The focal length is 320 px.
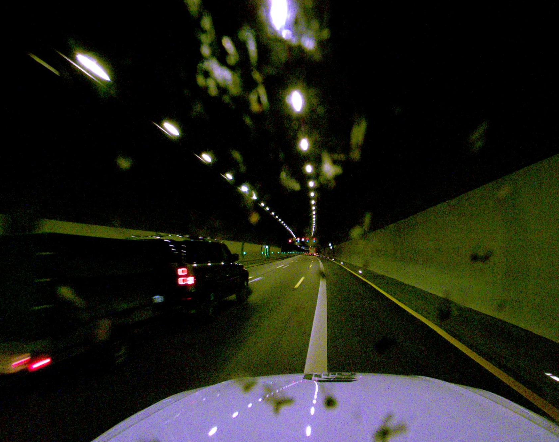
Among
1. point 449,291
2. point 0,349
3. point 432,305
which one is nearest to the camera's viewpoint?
point 0,349

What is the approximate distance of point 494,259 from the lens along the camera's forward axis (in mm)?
6823

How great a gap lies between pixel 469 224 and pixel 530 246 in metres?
2.59

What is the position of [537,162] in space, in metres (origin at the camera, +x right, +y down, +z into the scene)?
(4.46, -1.01, 5.08)

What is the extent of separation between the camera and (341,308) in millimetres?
8216

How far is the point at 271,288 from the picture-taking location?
1348 cm

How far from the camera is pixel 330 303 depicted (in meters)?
8.98

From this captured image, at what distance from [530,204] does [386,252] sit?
47.8 ft

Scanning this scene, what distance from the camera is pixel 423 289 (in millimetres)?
10867

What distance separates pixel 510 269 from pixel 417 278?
652cm

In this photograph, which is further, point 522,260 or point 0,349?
point 522,260

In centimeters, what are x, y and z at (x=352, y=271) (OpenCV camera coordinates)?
(546, 361, 2274)

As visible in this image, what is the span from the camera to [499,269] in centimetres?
664

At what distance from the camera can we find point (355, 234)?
34.3 meters

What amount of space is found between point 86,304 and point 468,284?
27.3ft

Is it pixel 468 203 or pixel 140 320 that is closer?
pixel 140 320

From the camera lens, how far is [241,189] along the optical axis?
106 feet

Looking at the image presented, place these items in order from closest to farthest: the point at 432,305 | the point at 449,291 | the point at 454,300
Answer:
1. the point at 432,305
2. the point at 454,300
3. the point at 449,291

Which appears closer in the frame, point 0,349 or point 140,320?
point 0,349

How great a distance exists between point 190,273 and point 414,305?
5441mm

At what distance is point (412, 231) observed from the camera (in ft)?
45.0

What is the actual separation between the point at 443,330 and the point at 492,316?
1652 millimetres

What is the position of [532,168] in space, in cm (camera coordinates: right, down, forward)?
(451, -94, 523)
